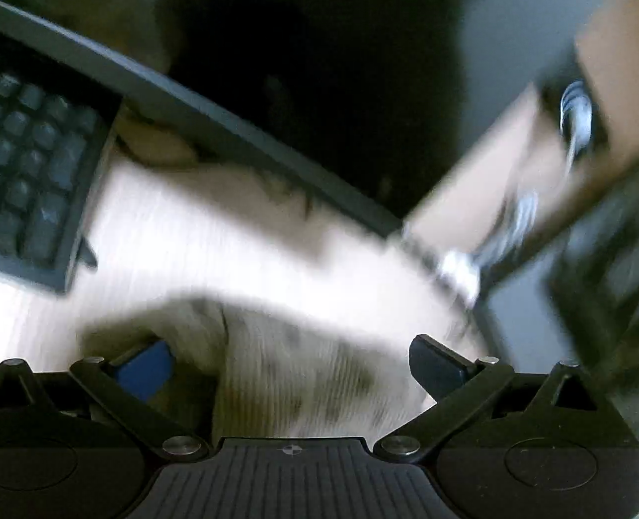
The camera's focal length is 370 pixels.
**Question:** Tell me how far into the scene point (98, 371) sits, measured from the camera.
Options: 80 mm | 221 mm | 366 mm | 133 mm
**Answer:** 80 mm

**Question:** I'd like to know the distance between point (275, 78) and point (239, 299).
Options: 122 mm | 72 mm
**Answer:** 122 mm

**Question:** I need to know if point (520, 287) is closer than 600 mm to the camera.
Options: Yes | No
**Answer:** Yes

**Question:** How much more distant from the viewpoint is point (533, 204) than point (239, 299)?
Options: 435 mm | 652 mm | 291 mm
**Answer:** 291 mm

